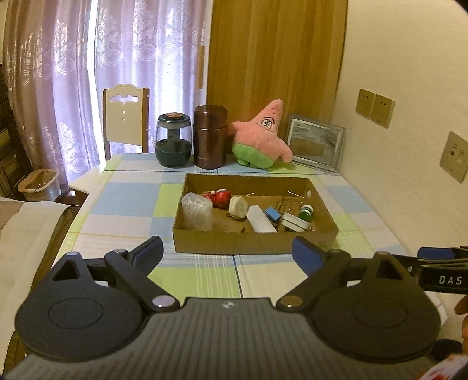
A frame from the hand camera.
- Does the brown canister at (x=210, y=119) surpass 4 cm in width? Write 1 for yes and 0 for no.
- 1
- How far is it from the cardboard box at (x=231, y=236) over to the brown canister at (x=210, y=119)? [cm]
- The Euclidean distance from the cardboard box at (x=231, y=236) to the brown canister at (x=210, y=119) measures 38.5 cm.
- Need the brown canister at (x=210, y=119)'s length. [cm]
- Measured end to end, the brown canister at (x=210, y=119) is approximately 20.6 cm.
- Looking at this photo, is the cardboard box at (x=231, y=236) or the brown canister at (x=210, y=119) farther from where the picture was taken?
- Of the cardboard box at (x=231, y=236) and the brown canister at (x=210, y=119), the one with the larger depth is the brown canister.
